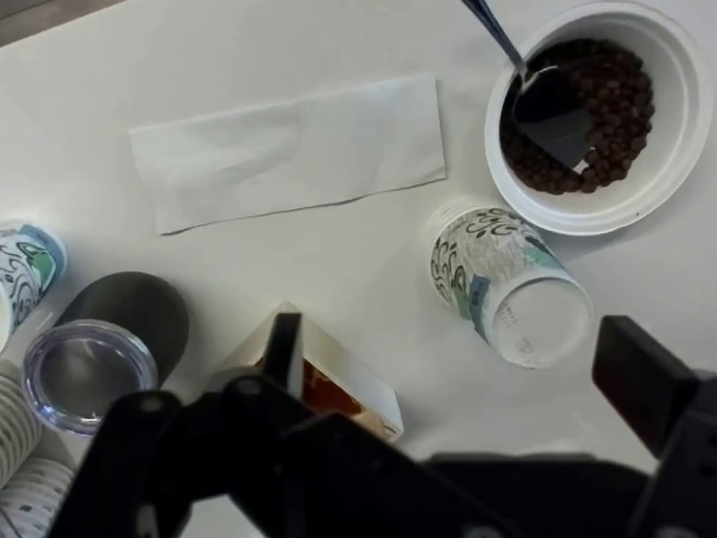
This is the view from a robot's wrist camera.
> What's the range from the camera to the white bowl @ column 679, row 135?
0.40 metres
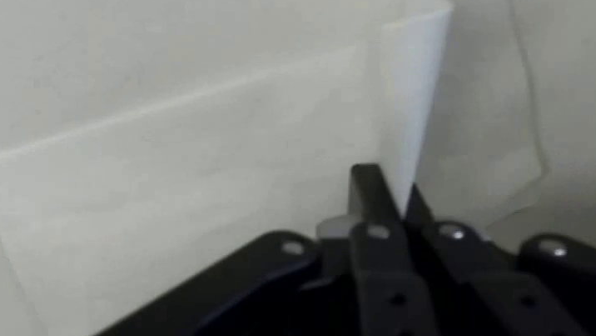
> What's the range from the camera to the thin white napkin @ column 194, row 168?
0.18 metres
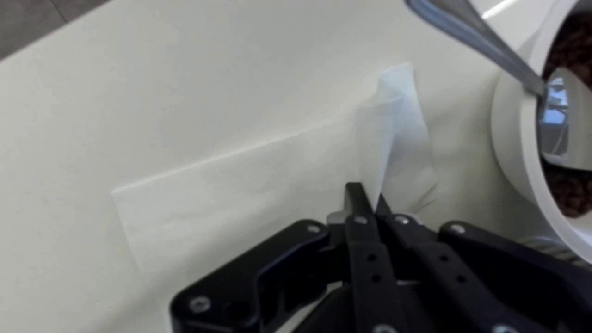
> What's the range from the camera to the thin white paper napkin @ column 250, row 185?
0.18 metres
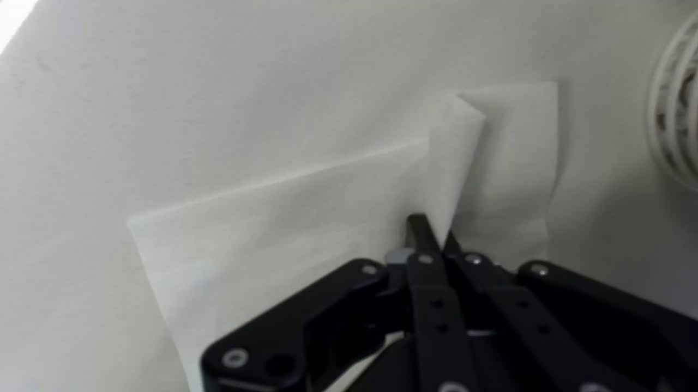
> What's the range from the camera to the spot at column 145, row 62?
0.14 metres
